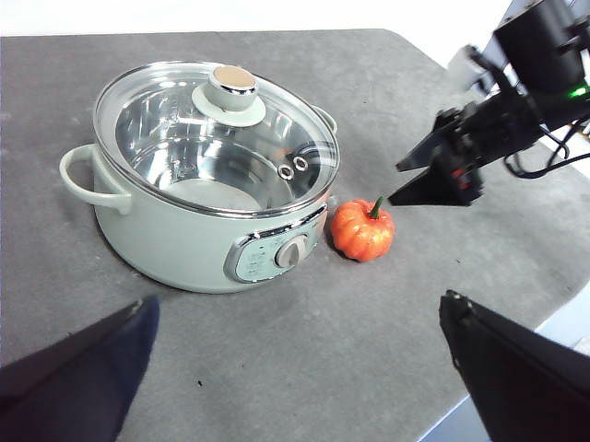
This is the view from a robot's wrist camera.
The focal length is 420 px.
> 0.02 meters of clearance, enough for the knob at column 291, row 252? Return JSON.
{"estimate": false}
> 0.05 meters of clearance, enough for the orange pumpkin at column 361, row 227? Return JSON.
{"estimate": false}
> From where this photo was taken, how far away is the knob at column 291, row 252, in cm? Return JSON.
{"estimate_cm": 40}
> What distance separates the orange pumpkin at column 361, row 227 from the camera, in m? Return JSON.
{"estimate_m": 0.52}
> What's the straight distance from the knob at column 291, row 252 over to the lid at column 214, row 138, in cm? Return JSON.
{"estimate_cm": 19}
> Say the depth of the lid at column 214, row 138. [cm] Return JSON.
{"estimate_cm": 50}
